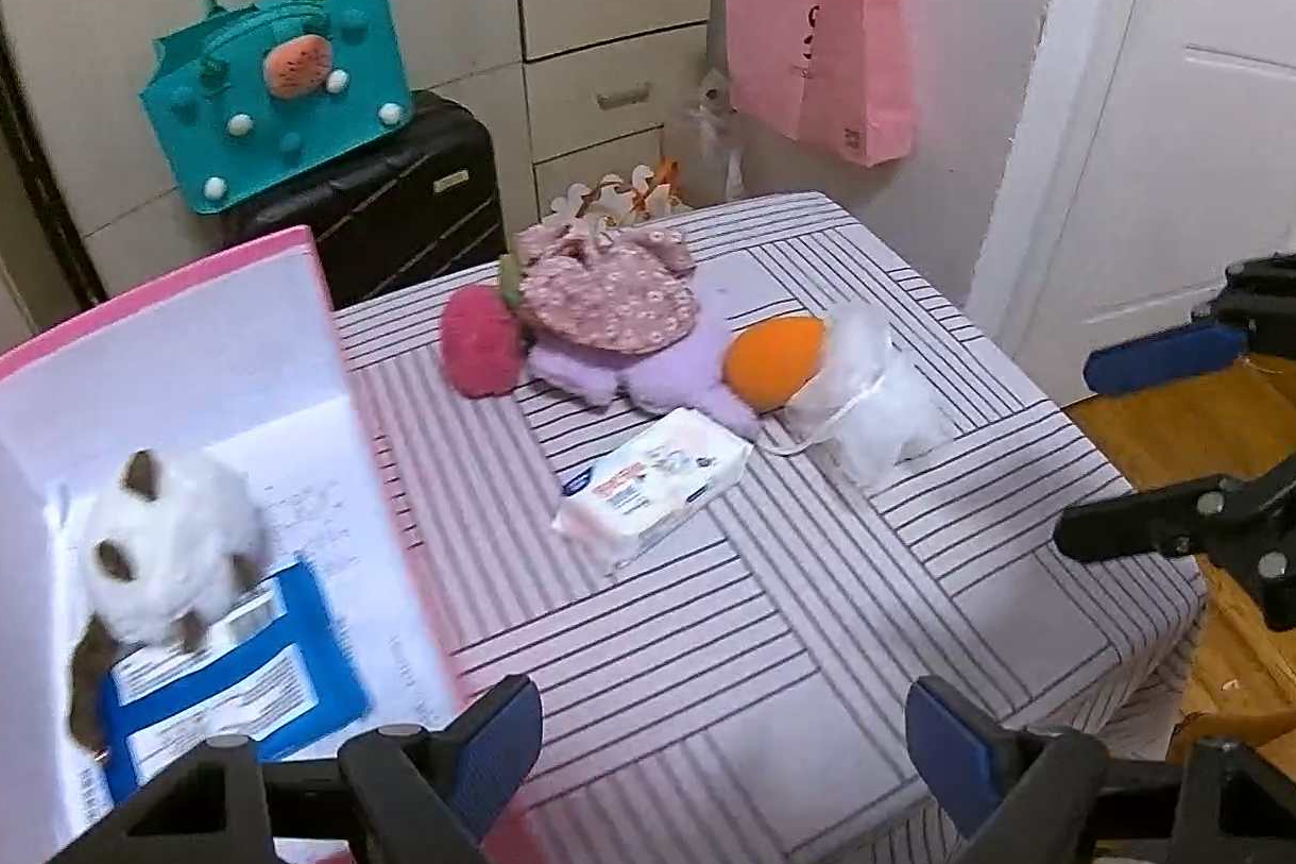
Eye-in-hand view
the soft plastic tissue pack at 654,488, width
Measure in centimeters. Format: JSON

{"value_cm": 4.7}

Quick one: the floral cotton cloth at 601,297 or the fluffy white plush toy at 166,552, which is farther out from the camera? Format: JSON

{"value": "floral cotton cloth"}

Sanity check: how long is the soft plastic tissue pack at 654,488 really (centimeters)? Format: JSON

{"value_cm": 8.6}

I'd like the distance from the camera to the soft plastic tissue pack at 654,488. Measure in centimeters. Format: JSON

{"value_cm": 34.6}

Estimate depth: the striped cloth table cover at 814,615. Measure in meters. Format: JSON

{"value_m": 0.335}

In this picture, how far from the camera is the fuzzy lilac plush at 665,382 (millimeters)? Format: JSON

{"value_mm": 382}

